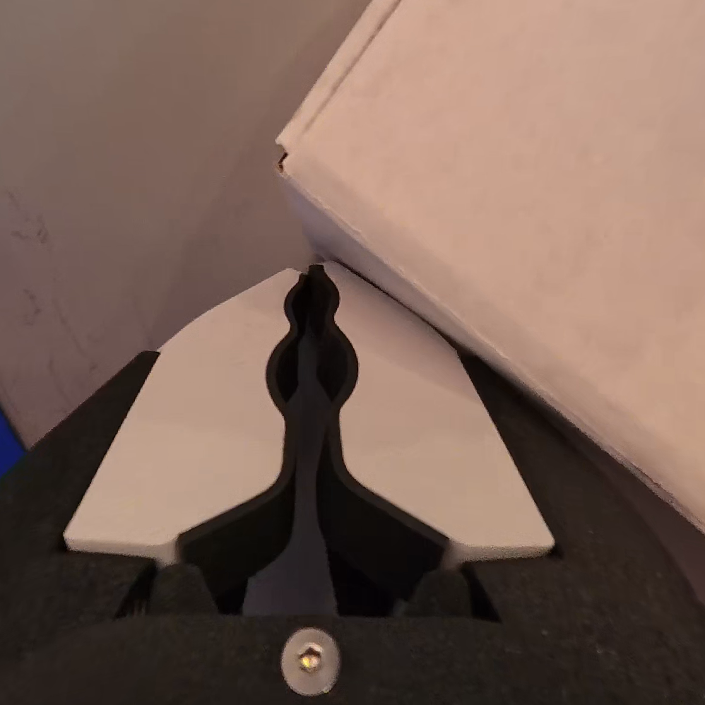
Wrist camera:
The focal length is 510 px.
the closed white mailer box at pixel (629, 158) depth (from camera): 7.2 cm
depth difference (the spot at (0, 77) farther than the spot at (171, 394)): 8.1 cm
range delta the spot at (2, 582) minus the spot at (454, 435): -2.3 cm
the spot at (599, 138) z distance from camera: 7.3 cm
